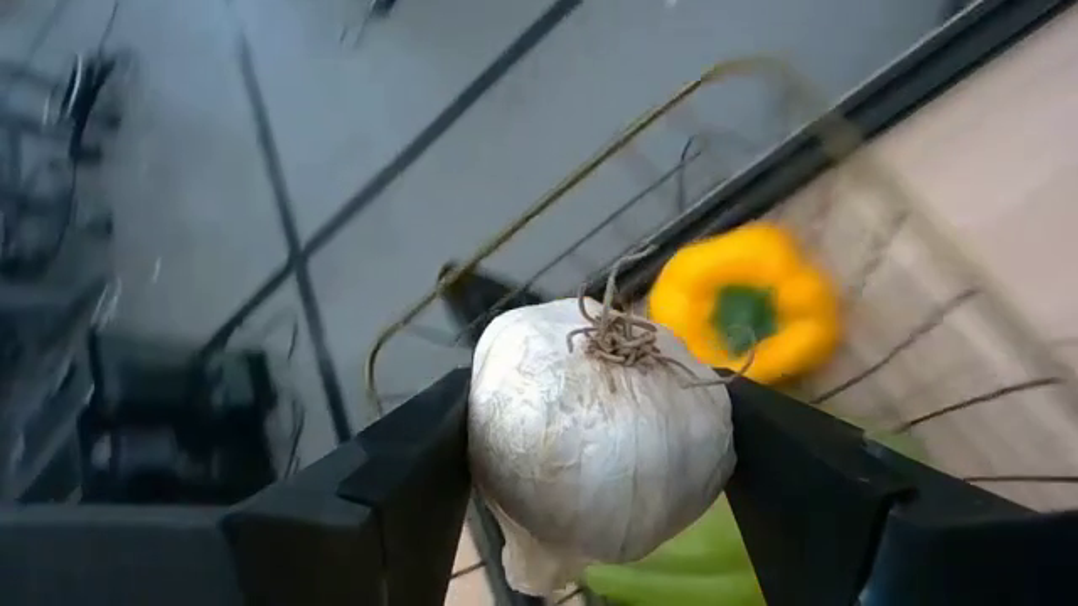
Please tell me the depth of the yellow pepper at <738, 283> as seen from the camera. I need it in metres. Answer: 0.221
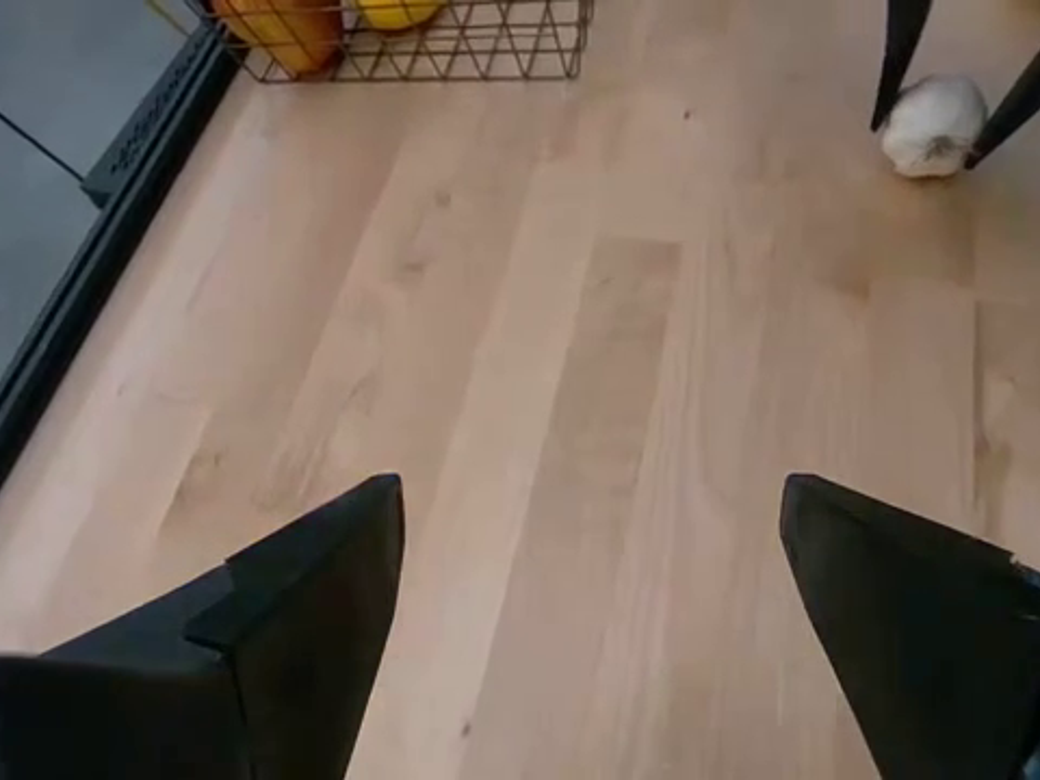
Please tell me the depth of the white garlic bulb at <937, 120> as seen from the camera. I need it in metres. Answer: 0.336
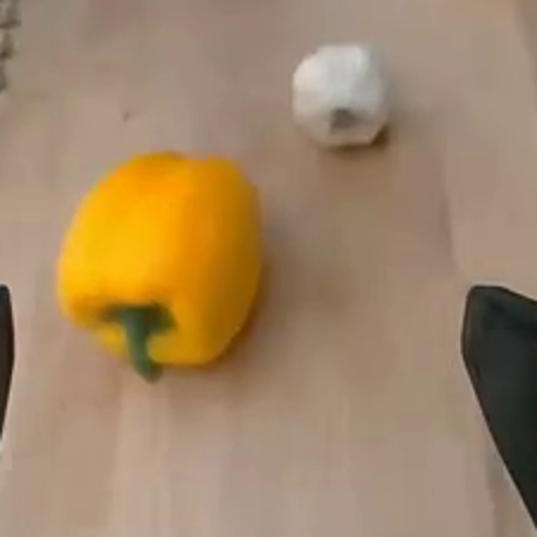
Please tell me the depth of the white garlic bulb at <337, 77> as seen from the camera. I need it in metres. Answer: 0.336
